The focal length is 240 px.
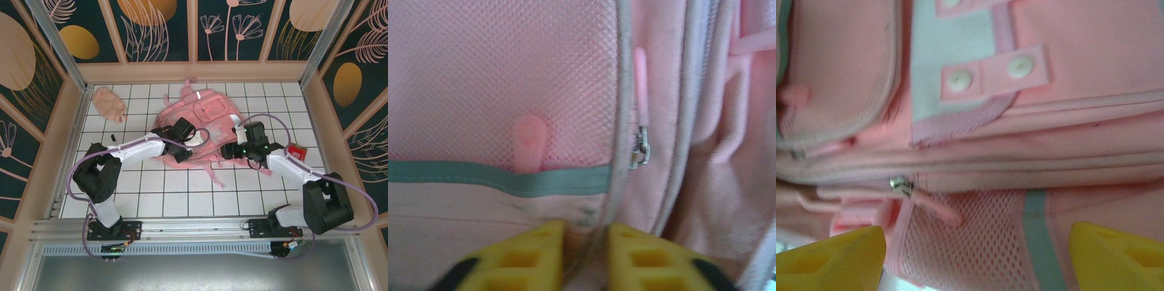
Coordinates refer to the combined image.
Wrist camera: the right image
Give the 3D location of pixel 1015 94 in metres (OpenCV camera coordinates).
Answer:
(0.022, -0.026, 0.115)

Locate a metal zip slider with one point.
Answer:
[900, 183]

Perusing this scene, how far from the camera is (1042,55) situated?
0.115 m

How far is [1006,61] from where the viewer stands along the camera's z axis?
11.9 cm

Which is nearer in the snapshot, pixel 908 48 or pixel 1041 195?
pixel 1041 195

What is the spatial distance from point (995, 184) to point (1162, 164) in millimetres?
74

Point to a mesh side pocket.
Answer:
[976,242]

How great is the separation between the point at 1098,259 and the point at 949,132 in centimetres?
8.1

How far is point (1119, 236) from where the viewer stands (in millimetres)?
75

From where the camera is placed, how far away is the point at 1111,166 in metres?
0.108

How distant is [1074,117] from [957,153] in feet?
0.191

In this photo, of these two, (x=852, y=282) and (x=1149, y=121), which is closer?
(x=852, y=282)

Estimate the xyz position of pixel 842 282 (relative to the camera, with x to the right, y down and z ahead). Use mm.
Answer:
(-35, 37, 66)

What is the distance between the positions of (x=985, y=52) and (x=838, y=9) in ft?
0.374

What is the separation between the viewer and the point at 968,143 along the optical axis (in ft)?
0.404

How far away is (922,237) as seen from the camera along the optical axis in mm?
112

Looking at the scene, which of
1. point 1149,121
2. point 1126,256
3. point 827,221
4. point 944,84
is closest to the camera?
point 1126,256

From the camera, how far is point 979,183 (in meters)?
0.121

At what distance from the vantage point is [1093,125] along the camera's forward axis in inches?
4.41
